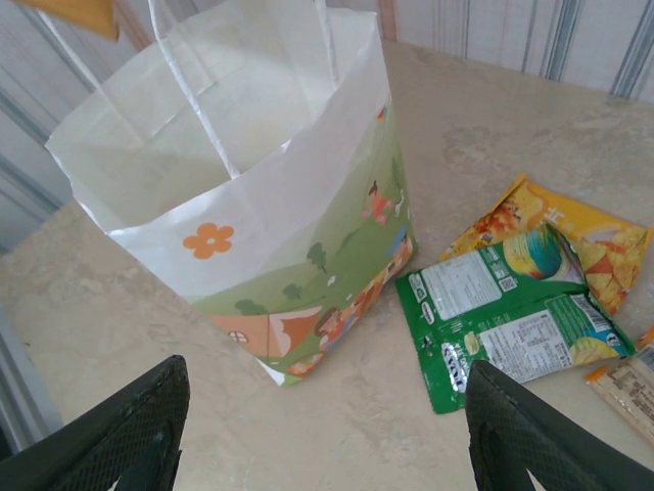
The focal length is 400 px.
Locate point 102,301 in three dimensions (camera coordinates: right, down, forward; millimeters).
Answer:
(-288, 75, 518)

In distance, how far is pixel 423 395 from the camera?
14.24 inches

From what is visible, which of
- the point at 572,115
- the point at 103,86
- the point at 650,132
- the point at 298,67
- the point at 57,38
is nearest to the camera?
the point at 103,86

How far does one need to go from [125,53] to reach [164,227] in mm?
633

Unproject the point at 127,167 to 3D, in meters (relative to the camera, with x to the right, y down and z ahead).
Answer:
(-0.152, -0.058, 0.308)

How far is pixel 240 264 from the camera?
23.0 centimetres

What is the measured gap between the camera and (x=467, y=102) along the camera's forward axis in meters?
0.55

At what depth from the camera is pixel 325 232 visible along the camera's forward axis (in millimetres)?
257

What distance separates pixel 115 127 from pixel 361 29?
0.615 ft

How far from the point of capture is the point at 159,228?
7.49 inches

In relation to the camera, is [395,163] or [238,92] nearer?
[395,163]

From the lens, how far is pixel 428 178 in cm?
49.3

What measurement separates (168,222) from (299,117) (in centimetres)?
23.6

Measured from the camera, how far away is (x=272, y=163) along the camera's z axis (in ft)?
0.64

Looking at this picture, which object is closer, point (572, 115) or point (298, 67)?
point (298, 67)

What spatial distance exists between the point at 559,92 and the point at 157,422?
1.951 ft

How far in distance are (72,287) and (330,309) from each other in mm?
413

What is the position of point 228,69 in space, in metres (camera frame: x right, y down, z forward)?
(-0.081, -0.146, 0.337)

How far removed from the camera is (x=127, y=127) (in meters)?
0.30

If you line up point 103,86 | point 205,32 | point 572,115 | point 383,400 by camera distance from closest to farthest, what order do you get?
point 103,86, point 205,32, point 383,400, point 572,115

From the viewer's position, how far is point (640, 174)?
42.4 cm

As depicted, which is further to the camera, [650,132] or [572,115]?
[572,115]

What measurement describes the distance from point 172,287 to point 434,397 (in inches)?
9.82
